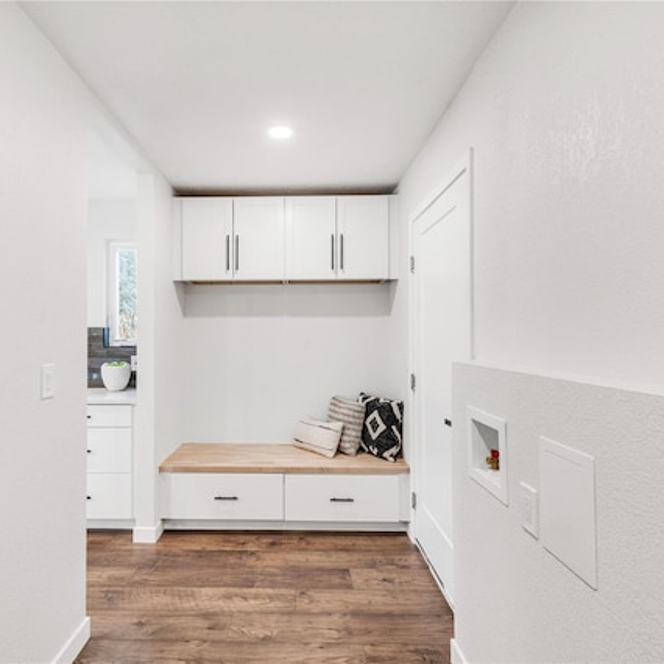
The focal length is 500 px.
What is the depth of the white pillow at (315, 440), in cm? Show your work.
Edges: (294, 431), (340, 442)
Real span ≈ 34.4 cm
Apparent span = √((340 - 294)² + (442 - 431)²) = 47 px
Distance from the camera = focal length × real span / apparent span = 500 × 34.4 / 47 = 366.0 cm
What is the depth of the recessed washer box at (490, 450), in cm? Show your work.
Edges: (469, 407), (506, 506)
Real span ≈ 35.7 cm
Apparent span = √((506 - 469)² + (506 - 407)²) = 106 px
Distance from the camera = focal length × real span / apparent span = 500 × 35.7 / 106 = 168.4 cm
